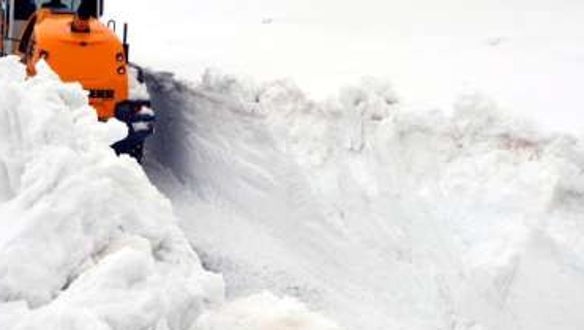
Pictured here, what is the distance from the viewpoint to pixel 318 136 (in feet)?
22.3

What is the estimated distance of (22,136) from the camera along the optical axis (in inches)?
166

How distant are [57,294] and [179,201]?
205 inches

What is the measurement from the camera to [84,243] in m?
3.22

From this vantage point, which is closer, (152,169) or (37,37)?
(37,37)

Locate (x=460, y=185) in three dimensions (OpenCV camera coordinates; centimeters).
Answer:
(133, 16, 522)

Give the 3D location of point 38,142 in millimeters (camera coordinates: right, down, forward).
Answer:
(-1601, -144, 4197)

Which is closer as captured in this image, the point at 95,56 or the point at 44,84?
the point at 44,84

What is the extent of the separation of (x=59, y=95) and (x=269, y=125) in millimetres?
2864

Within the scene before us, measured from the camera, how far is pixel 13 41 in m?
9.14

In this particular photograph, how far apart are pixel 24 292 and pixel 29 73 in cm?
561

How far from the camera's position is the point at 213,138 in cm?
854

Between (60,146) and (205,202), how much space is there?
415cm

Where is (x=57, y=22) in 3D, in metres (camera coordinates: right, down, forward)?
(-2.87, -1.75, 8.06)

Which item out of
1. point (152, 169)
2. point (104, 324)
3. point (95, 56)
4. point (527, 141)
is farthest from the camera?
point (152, 169)

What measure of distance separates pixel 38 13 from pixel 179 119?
2308 mm

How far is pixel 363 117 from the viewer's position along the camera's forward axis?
6243 mm

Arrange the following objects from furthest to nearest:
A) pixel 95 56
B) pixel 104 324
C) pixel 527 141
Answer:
pixel 95 56 → pixel 527 141 → pixel 104 324

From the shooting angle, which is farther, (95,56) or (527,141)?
(95,56)

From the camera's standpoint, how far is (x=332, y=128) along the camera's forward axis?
670cm

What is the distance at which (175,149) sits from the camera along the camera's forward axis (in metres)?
9.47

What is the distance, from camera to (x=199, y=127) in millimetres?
8901

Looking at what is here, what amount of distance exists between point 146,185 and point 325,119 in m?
3.08
